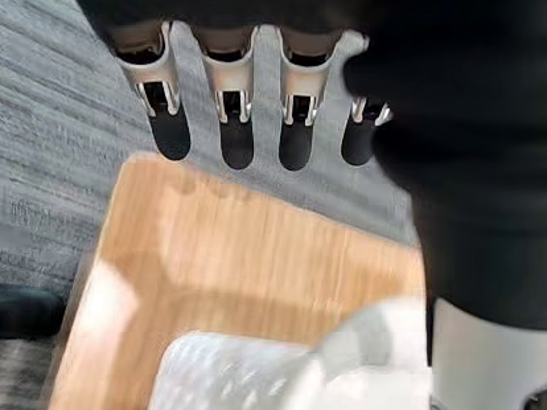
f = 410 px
<question>Which sits further from the lens, the surface at (x=510, y=257) or the surface at (x=148, y=372)?</question>
<answer>The surface at (x=148, y=372)</answer>
<question>what is distance of the surface at (x=31, y=31) to the camera</question>
<answer>About 63.7 centimeters</answer>
<question>Find the distance between the surface at (x=500, y=242) and the camera.</question>
<answer>About 5.9 centimeters</answer>
<question>Taking depth into account, what's the distance between the surface at (x=518, y=337) and the surface at (x=168, y=352)?</question>
<answer>About 21.0 centimeters</answer>
<question>how much deeper in the frame is the surface at (x=83, y=162) than the surface at (x=518, y=337)</question>
<answer>About 56.4 centimeters</answer>
<question>I'd like the distance from the camera to the surface at (x=168, y=352).</question>
<answer>About 23.6 centimeters</answer>
